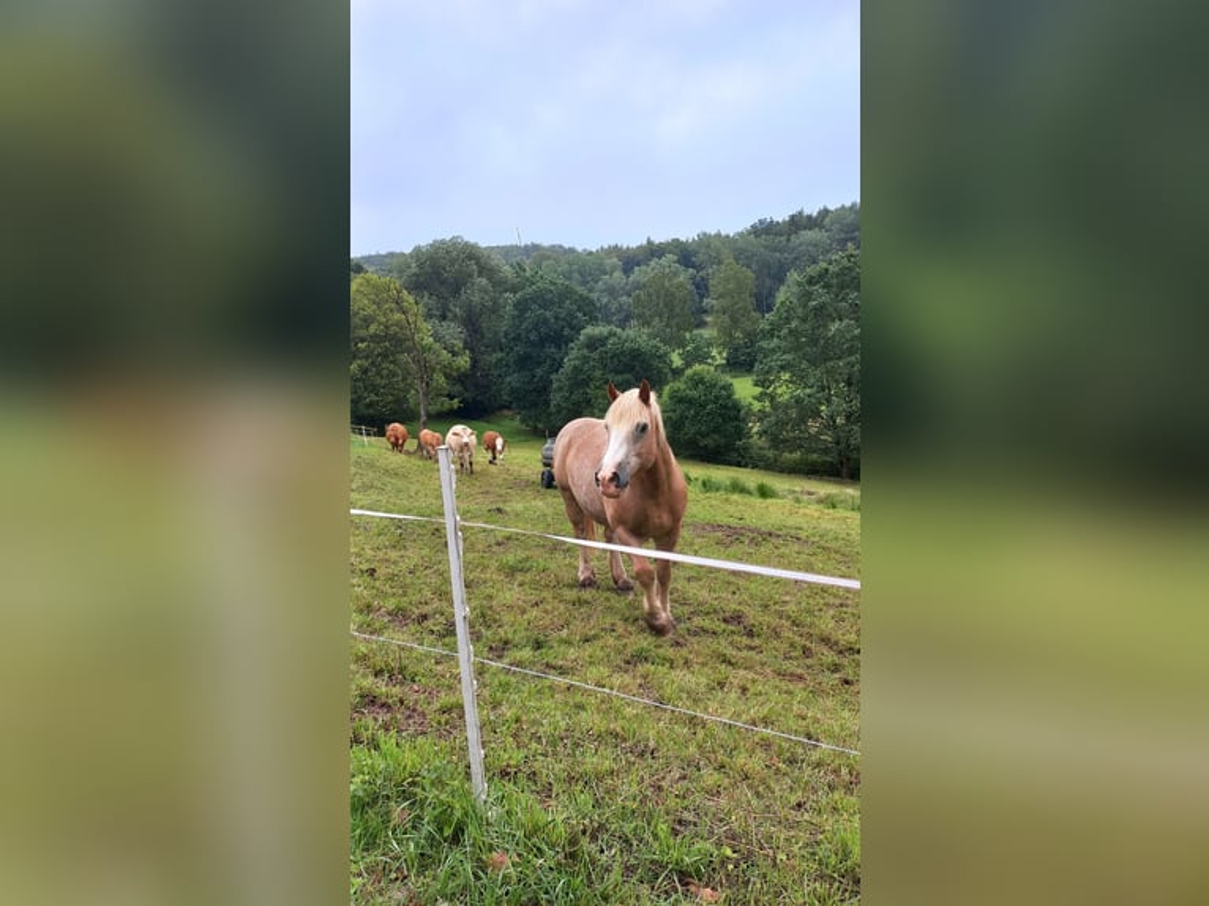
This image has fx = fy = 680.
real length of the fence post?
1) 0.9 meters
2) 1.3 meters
2)
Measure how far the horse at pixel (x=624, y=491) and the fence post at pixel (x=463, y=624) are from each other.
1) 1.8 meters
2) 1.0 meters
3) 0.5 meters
1)
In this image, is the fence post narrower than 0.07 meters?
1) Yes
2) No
1)
